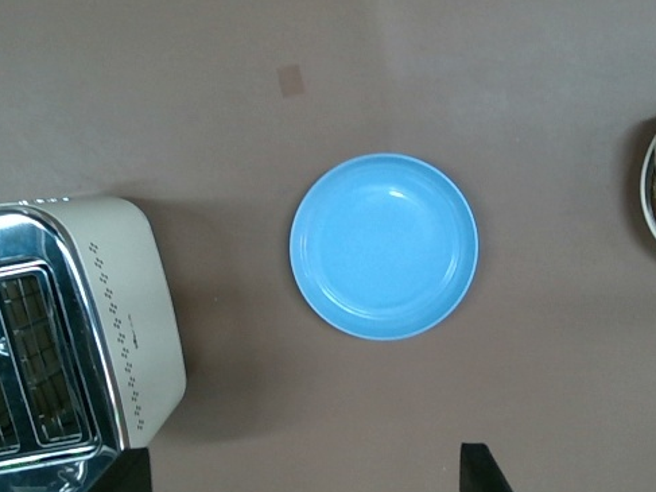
Operator: whats the distance to the blue plate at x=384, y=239 from the gripper fingers
Give it in inches. Round it. Spell it out.
Robot: sixteen inches
Operator: How far forward along the approach axis does the toaster sit relative to the gripper's fingertips (inches)? Round it. Spell it out.
Robot: ten inches
Operator: Test item: indicate whether the toaster is located left or right of the gripper.
Robot: left
